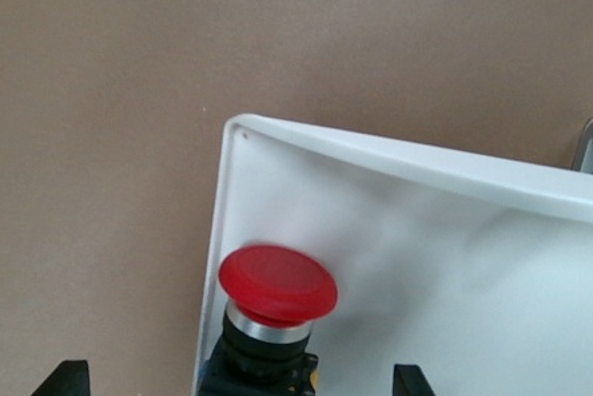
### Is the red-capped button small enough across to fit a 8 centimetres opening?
yes

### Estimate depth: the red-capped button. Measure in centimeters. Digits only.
15.8

